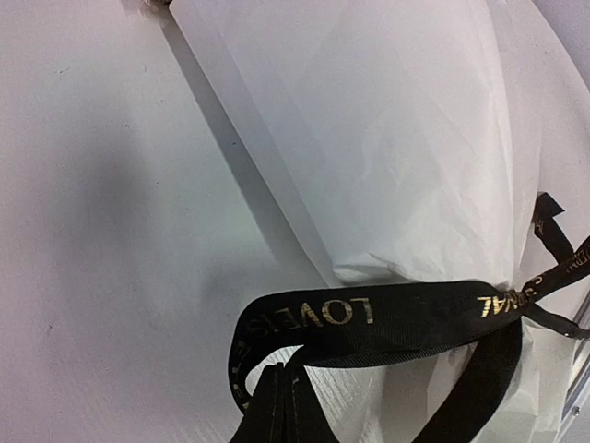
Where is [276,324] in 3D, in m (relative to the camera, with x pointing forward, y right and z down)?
(0.101, -0.004, 0.036)

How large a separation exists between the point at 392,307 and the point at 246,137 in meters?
0.108

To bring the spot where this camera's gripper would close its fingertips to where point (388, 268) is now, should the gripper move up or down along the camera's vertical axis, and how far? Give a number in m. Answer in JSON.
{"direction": "up", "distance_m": 0.033}

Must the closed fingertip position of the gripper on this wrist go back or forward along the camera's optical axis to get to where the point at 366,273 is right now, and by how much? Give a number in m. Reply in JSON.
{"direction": "forward", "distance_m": 0.020}

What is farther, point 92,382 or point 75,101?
point 75,101

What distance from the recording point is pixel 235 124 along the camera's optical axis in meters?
0.159

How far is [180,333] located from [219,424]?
5.3 centimetres

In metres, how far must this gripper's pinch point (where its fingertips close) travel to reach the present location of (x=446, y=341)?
0.060

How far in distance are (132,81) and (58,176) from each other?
70 mm

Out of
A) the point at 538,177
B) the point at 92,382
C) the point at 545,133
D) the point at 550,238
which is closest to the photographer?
the point at 92,382

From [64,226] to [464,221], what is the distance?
0.612 feet

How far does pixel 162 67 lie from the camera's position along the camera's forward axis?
0.166 m

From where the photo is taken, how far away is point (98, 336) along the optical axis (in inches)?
5.10

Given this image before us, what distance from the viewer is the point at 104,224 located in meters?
0.142

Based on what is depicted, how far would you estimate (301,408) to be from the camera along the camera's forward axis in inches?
2.60

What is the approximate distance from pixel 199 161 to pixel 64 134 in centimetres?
8.4

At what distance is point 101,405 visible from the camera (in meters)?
0.122

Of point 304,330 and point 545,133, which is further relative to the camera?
point 545,133

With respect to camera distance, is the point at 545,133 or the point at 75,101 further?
the point at 545,133

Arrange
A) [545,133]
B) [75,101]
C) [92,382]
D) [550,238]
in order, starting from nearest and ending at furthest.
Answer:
[92,382] < [75,101] < [550,238] < [545,133]

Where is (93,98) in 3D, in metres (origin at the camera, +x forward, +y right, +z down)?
(0.152, -0.114, -0.069)

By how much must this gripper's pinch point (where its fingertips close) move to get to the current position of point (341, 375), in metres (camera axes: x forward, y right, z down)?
(0.063, 0.030, 0.036)

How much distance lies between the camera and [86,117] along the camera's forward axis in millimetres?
149

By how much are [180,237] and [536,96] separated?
0.395 m

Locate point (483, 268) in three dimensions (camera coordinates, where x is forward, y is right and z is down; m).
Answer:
(0.110, 0.080, 0.021)

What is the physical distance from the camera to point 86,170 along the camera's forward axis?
14.4cm

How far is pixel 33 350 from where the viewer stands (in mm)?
118
